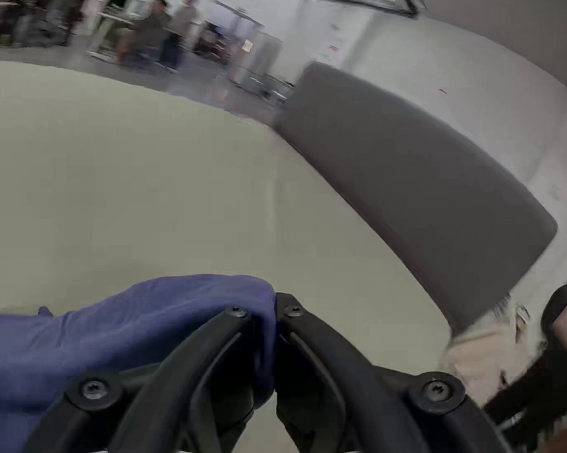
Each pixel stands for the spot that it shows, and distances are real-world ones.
(1) What's the spatial distance between the spot at (233,206) and the spot at (149,124)?
Solution: 16.7 in
(2) What's the distance to the spot at (149,124) from the camera position?
Solution: 24.4 in
(3) Report the depth value at the spot at (233,206).
Solution: 21.3 in
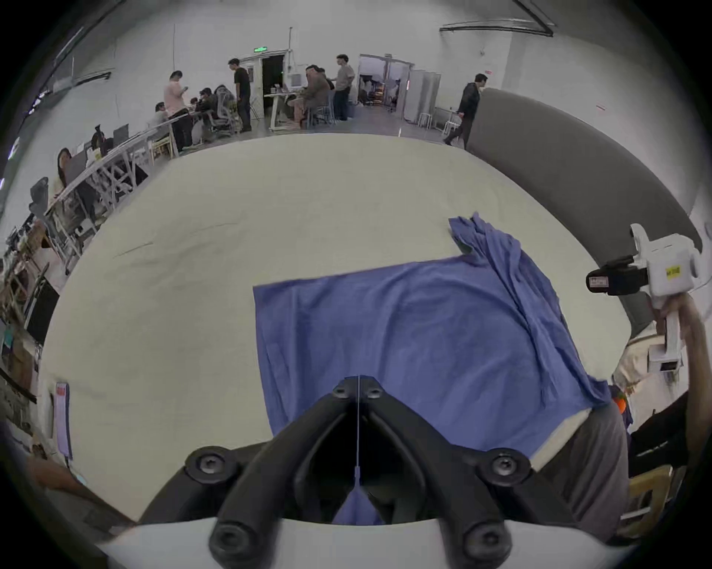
(4) What's the spatial distance between the spot at (274,117) and the spot at (345,158)?
Solution: 149.9 in
(5) What's the distance to the spot at (529,203) from the camera position?
Solution: 27.2 in
(6) Report the depth value at the spot at (226,424).
Solution: 6.9 in
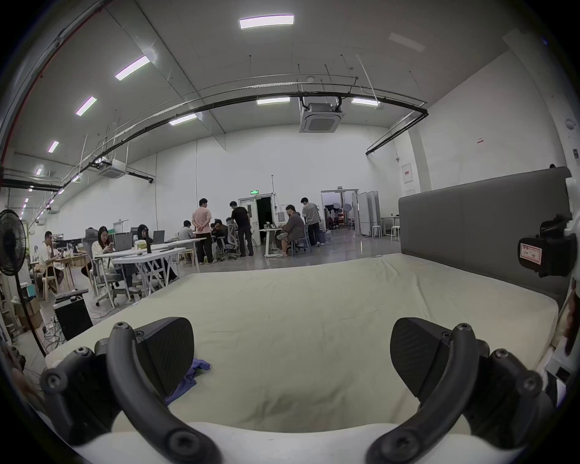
(7) What's the spatial distance between the spot at (330,380) and the spot at (190,91)?
Solution: 251.4 in
(8) What's the distance to the spot at (190,91) from the camera position?
Solution: 140.9 in
(9) Report the depth value at the spot at (248,289).
Solution: 40.0 in
